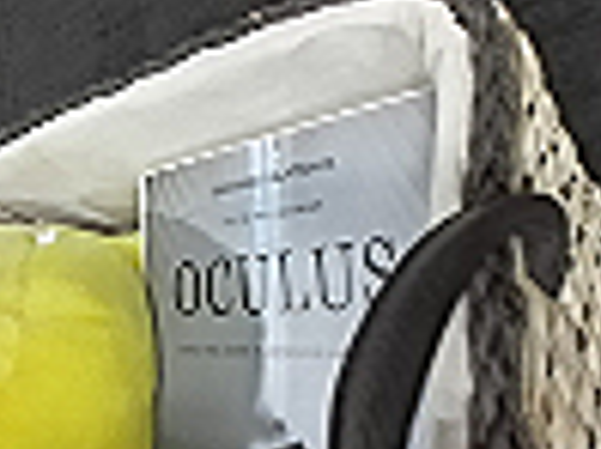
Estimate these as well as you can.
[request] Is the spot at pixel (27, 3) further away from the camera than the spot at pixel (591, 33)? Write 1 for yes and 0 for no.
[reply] 1
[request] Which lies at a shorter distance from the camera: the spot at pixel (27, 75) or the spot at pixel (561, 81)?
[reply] the spot at pixel (561, 81)
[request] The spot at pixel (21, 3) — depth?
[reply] approximately 0.720 meters
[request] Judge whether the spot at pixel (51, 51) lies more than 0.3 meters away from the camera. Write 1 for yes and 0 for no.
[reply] 1
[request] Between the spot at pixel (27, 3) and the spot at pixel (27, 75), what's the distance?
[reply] approximately 0.107 meters
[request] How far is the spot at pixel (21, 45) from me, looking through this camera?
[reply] approximately 0.718 meters
